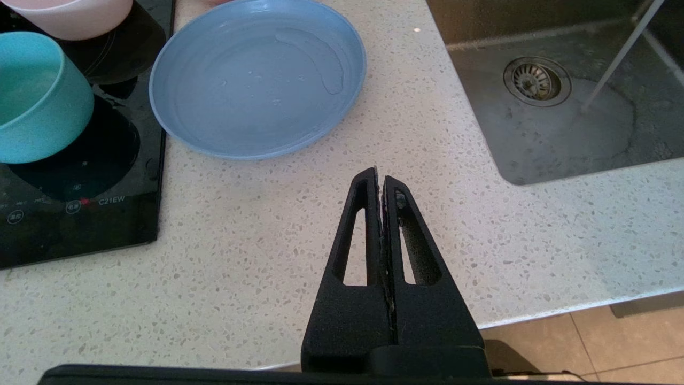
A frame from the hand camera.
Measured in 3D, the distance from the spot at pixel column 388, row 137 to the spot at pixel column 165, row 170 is 205 mm.
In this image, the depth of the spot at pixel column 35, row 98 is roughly 356 mm.
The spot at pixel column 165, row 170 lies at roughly 313 mm from the camera.
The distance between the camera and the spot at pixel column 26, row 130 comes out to 280 mm.
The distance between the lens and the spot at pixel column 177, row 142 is 327 mm.
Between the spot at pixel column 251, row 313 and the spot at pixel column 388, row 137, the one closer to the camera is the spot at pixel column 251, row 313.
